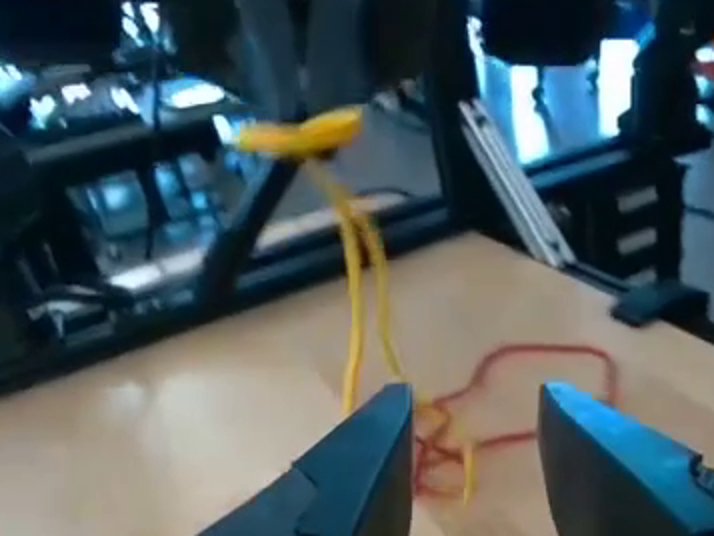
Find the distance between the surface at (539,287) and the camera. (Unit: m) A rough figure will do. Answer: I'd estimate 0.44 m.
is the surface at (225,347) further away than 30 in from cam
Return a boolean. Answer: false
